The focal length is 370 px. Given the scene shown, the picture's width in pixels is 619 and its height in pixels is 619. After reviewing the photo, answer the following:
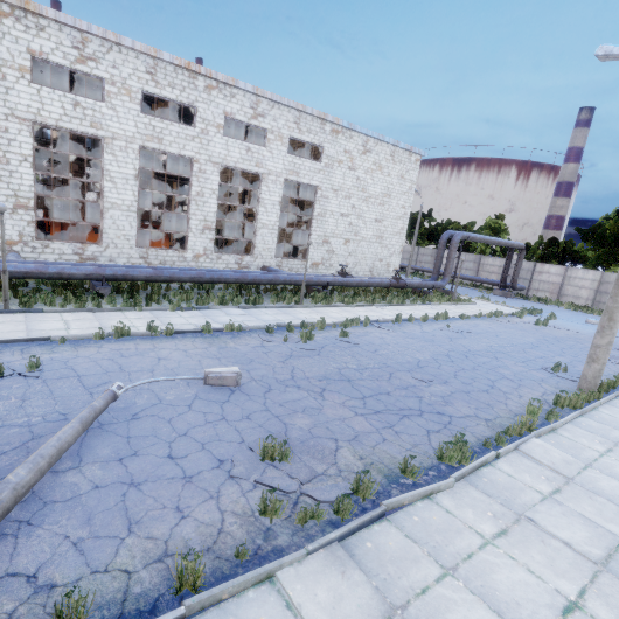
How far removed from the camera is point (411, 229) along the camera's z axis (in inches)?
2131

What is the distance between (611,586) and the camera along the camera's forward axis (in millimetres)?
4894

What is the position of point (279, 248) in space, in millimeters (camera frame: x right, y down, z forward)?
(-2591, -5101, 31241)

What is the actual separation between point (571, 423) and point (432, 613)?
7.83 m

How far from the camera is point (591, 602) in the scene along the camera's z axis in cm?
461

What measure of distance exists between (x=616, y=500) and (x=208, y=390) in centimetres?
795

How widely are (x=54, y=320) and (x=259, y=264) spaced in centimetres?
1447

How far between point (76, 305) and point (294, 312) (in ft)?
30.1

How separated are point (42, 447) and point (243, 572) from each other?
3.40m

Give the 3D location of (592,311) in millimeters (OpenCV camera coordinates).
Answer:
(24478, 195, 34390)

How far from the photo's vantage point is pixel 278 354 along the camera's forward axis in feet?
38.1

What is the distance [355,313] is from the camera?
64.9ft

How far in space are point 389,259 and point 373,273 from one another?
2.15 metres

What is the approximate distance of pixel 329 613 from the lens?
382cm

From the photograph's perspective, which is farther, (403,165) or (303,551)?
(403,165)

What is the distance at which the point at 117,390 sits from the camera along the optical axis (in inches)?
283

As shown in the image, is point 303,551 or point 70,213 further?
point 70,213

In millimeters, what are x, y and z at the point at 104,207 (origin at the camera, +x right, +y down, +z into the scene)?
(-10317, -5121, 18193)

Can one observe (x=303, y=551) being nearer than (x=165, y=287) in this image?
Yes

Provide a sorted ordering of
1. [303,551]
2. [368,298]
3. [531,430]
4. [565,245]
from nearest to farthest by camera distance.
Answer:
[303,551], [531,430], [368,298], [565,245]

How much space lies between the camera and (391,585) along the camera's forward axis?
4.31m

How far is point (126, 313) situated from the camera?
13.5 metres

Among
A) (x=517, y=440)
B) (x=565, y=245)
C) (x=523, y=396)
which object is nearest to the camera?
(x=517, y=440)
